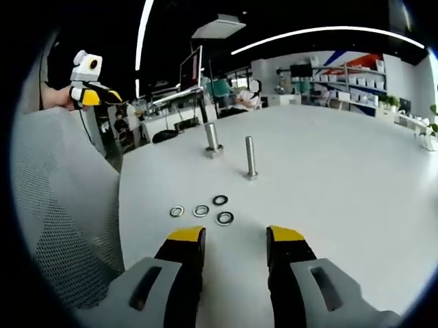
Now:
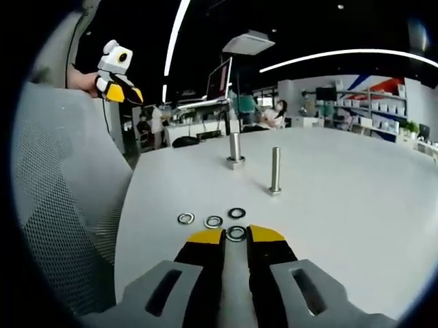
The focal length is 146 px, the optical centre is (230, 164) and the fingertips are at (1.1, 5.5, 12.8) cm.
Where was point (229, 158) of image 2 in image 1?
[208, 148]
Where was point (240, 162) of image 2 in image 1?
[218, 151]
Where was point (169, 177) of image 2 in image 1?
[154, 174]
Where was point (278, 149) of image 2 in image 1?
[251, 138]
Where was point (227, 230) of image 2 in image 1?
[214, 217]
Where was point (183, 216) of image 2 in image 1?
[174, 210]
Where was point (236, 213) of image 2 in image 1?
[219, 200]
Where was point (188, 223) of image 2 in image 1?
[179, 216]
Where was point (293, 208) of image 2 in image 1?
[270, 189]
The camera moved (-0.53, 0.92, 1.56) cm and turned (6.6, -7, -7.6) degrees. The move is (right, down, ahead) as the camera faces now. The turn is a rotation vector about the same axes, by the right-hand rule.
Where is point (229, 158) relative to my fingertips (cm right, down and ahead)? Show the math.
In image 1: (208, 148)
Lens distortion: small
Corrected for the turn = (208, 148) rotated by (-6.6, 7, 7.6) degrees = (227, 163)
Disparity in y = 163 - 158 = 5 px, too small to triangulate
Estimated depth ≈ 27.4 cm
Right of the camera = (x - centre x) · depth / focal length = (229 - 230) · 27.4 / 146 = -0.2 cm
Down from the camera = (y - centre y) · depth / focal length = (158 - 164) · 27.4 / 146 = -1.1 cm
Offset = (right, down, depth) - fingertips = (-0.2, -1.1, 27.4) - (1.1, 5.5, 12.8) = (-1.3, -6.6, 14.6) cm
Between the fingers? no
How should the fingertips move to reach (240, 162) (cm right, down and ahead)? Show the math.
In image 1: (218, 151)
Lens distortion: small
Corrected for the turn = (218, 151) rotated by (-6.6, 7, 7.6) degrees = (237, 168)
Disparity in y = 168 - 162 = 6 px, too small to triangulate
Estimated depth ≈ 26.3 cm
Right of the camera = (x - centre x) · depth / focal length = (240 - 230) · 26.3 / 146 = 1.8 cm
Down from the camera = (y - centre y) · depth / focal length = (162 - 164) · 26.3 / 146 = -0.4 cm
Offset = (right, down, depth) - fingertips = (1.8, -0.4, 26.3) - (1.1, 5.5, 12.8) = (0.7, -5.9, 13.5) cm
Between the fingers? no
